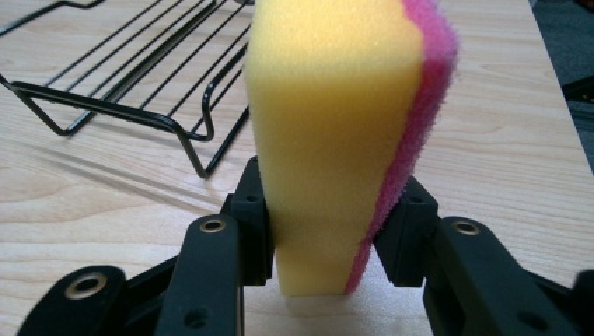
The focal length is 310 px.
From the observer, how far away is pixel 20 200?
0.168 m

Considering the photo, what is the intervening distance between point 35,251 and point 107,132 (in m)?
0.081

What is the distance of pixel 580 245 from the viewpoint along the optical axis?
0.133 meters

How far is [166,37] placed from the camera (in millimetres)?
268

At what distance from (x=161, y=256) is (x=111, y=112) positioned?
0.073 metres

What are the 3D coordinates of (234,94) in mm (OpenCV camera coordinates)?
(-42, -52, 212)

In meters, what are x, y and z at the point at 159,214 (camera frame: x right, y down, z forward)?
(-0.071, 0.024, 0.157)

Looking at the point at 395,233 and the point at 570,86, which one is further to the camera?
the point at 570,86

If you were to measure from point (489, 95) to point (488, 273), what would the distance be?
177mm

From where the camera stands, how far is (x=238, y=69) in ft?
0.755

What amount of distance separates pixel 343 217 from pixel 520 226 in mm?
117

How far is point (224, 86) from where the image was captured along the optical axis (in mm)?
219

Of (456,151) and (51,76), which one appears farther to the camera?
(51,76)

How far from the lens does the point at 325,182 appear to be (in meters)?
0.063

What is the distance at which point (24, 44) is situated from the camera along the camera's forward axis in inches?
10.95

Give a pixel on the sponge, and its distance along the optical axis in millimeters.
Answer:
(336, 132), 52 millimeters

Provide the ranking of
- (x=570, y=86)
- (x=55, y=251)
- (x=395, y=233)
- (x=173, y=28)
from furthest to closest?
(x=570, y=86) → (x=173, y=28) → (x=55, y=251) → (x=395, y=233)

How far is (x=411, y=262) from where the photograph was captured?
0.081m
